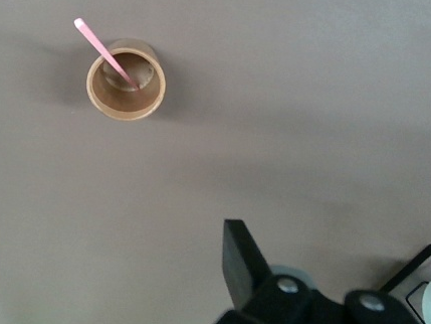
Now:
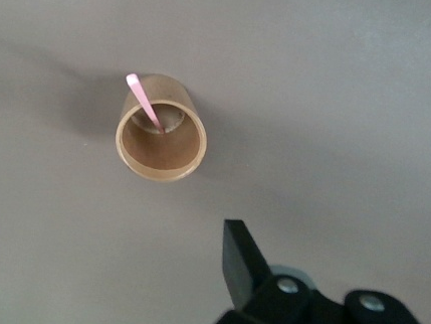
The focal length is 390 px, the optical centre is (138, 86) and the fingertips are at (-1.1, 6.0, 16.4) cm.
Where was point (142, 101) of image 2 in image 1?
[98, 48]
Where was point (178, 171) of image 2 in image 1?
[146, 109]
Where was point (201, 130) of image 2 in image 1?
[159, 69]
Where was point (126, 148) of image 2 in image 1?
[98, 97]
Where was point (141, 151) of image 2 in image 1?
[115, 102]
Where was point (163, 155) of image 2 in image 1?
[136, 103]
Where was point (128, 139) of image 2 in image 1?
[100, 91]
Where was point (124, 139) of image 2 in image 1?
[95, 89]
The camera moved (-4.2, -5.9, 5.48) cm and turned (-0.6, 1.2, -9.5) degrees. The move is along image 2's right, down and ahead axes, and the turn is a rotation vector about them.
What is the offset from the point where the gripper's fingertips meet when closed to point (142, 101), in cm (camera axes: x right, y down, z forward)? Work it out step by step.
Same point in image 1: (98, 48)
Lens distortion: small
Without the rotation = (98, 48) rotated by (0.6, -1.2, 9.5) degrees = (97, 37)
Shift in y = 37 - 101 = -64 px
Pixels from centre = 37 - 86 = -49 px
Depth = (focal length × move down - pixels from centre × move ahead) / shift = (390 × (-5.9) - (-49) × 5.48) / (-64) = (-2301 - (-268.52)) / (-64) = -2032.48 / (-64) = 31.8 cm
Right of the camera = (x - centre x) × depth / focal length = (142 - 138) × 31.8 / 390 = 0.3 cm
Down from the camera = (y - centre y) × depth / focal length = (101 - 86) × 31.8 / 390 = 1.2 cm
From the fingertips = (right, down, depth) - fingertips = (0.3, 1.2, 31.8) - (-1.1, 6.0, 16.4) = (1.4, -4.8, 15.4) cm
Is that point where the fingertips would close? no
